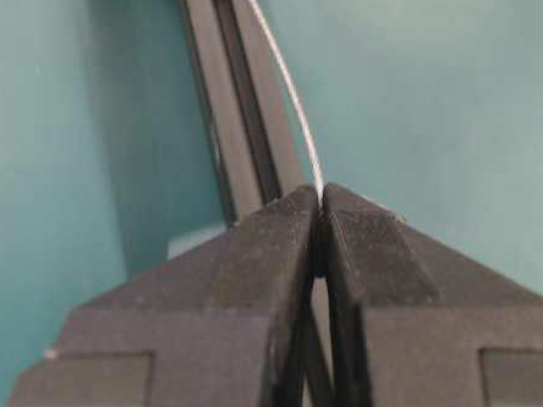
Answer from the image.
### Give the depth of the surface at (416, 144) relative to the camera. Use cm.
Approximately 25.0 centimetres

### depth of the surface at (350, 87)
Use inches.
Approximately 10.1 inches

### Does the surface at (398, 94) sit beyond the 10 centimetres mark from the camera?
Yes

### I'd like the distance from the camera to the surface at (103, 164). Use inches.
Approximately 9.2 inches

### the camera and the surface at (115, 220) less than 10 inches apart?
Yes

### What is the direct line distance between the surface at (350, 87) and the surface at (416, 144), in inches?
Approximately 1.2 inches

